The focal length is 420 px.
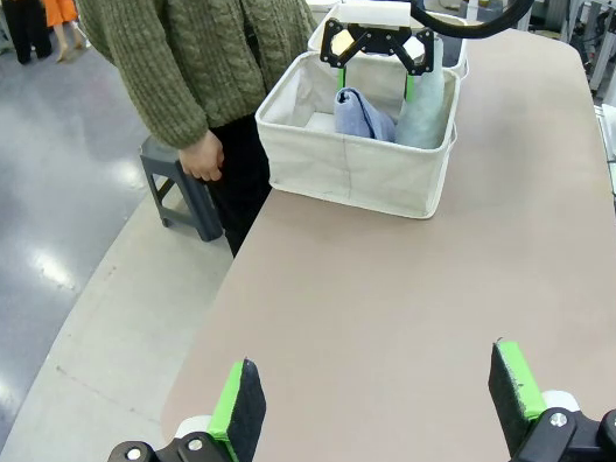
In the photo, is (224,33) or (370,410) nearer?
(370,410)

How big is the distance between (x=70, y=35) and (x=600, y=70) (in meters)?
4.169

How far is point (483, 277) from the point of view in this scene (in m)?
0.567

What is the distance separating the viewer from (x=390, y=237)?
0.623m

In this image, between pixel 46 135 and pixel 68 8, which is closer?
pixel 46 135

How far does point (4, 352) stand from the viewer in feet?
4.937

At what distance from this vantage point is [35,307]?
1637mm

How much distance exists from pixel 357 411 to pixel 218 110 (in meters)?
0.598

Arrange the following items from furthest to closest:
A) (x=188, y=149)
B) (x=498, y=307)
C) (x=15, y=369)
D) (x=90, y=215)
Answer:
(x=90, y=215) → (x=15, y=369) → (x=188, y=149) → (x=498, y=307)

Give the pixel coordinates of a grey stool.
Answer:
(182,184)

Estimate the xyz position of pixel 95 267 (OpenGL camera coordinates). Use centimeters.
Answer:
(-95.8, -15.9, -173.6)

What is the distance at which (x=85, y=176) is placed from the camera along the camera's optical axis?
211.3 centimetres

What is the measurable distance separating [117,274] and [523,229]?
159.7 centimetres

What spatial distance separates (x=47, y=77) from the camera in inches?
117.52

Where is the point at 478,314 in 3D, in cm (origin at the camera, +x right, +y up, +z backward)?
(23.1, -11.3, -53.5)

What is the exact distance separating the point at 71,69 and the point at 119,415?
290.3cm

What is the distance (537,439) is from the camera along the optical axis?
0.078 meters

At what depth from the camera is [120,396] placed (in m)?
1.366
